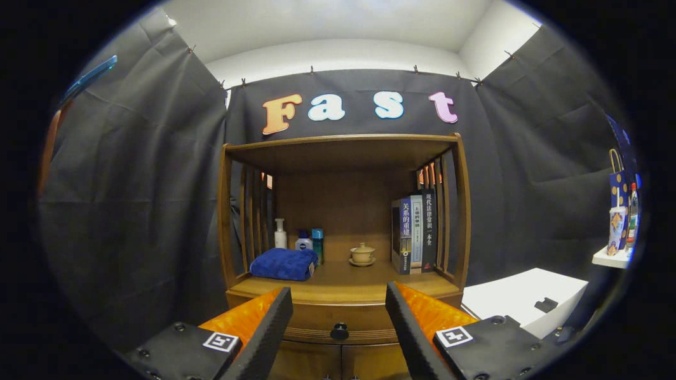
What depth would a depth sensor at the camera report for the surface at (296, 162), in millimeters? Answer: Roughly 735 millimeters
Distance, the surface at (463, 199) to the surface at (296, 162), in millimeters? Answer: Roughly 565 millimeters
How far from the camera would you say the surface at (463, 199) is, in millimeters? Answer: Roughly 498 millimeters
